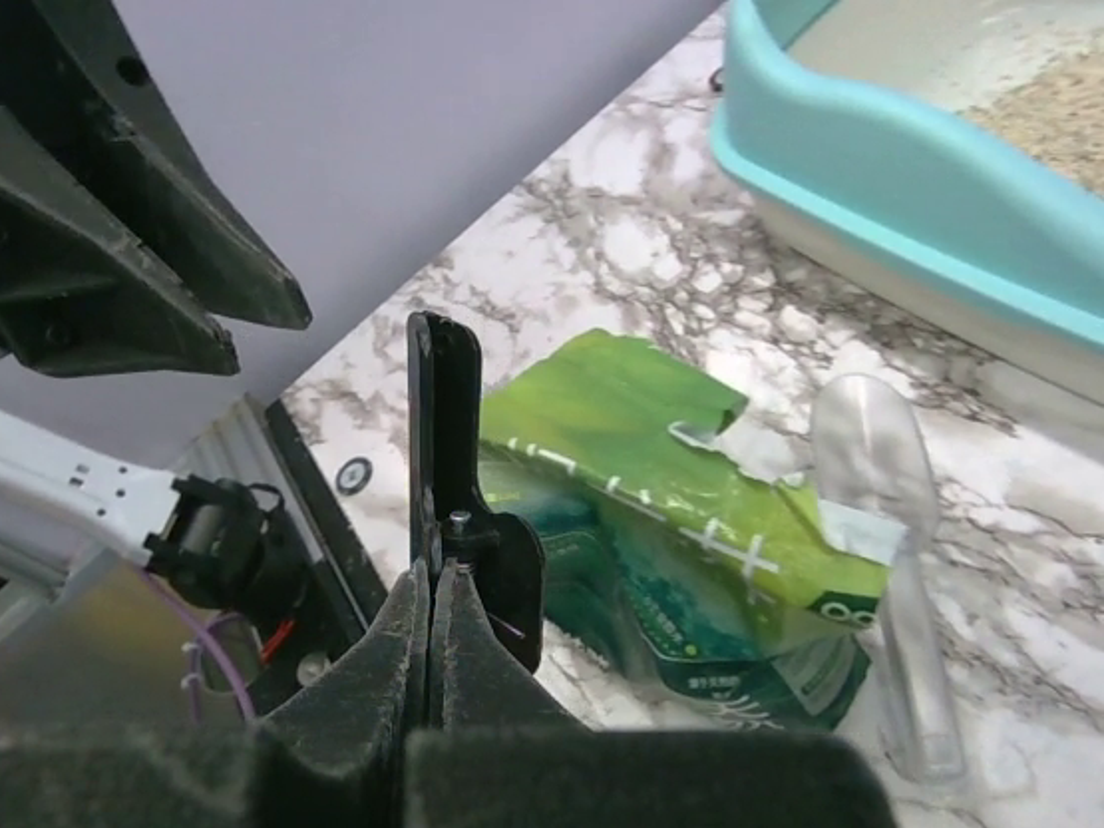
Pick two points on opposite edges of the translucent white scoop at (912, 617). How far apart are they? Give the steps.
Physical span ~ 24.3 cm
Edges: (846, 377), (957, 780)
Span in pixels = sqrt((957 - 846)**2 + (780 - 377)**2) = 418 px
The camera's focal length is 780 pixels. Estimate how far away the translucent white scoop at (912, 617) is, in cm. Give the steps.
Depth = focal length * physical span / span in pixels = 780 * 24.3 / 418 = 45.3 cm
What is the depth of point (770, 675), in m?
0.362
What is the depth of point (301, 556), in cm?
67.9
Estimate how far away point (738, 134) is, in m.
0.536
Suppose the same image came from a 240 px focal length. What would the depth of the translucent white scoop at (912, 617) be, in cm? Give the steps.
Depth = focal length * physical span / span in pixels = 240 * 24.3 / 418 = 14.0 cm
